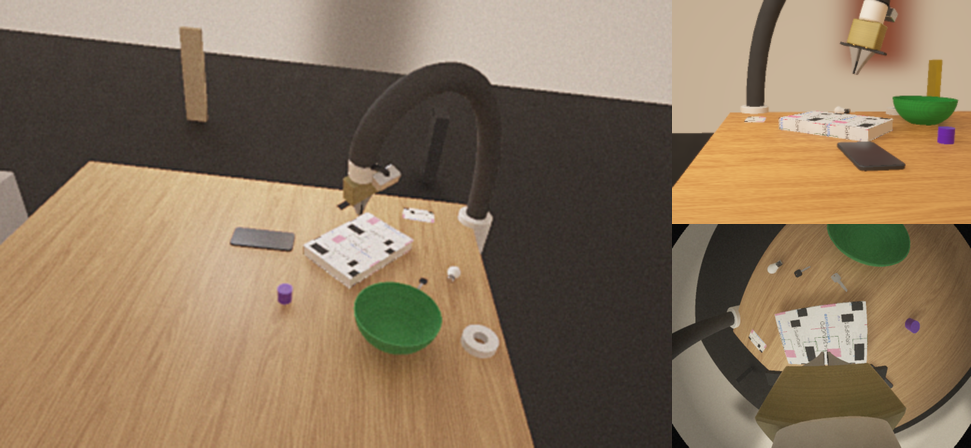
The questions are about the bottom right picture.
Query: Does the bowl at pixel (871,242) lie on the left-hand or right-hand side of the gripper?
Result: The answer is right.
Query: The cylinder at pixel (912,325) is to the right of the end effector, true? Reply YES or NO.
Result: YES
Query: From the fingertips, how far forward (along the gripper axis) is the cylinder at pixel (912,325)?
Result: That'd be 5.2 centimetres.
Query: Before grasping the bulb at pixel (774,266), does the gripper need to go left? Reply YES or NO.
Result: YES
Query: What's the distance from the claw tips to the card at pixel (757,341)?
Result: Distance is 31.8 centimetres.
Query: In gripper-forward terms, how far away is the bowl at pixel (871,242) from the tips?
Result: Approx. 6.9 centimetres.
